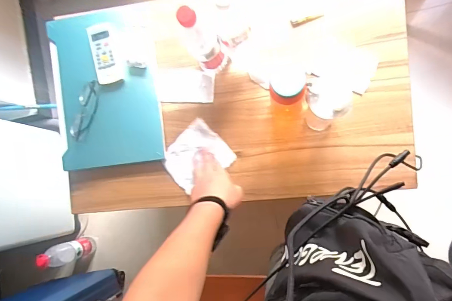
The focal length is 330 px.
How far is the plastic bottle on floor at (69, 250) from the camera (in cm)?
145.8
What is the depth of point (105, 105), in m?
0.75
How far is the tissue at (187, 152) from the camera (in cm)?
77.4
